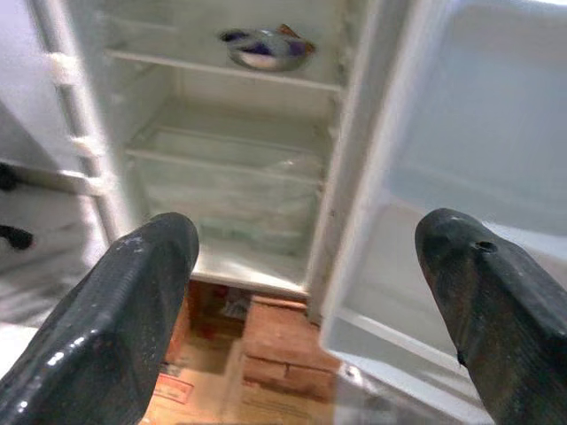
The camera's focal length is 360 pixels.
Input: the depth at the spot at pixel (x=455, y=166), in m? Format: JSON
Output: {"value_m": 0.410}
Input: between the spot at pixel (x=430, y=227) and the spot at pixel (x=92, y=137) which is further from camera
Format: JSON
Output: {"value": "spot at pixel (x=92, y=137)"}
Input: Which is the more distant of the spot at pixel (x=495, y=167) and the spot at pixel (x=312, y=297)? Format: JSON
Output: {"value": "spot at pixel (x=312, y=297)"}
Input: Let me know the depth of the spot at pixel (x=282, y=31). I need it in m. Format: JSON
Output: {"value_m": 0.624}
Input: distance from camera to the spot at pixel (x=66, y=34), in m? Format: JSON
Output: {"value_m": 0.468}
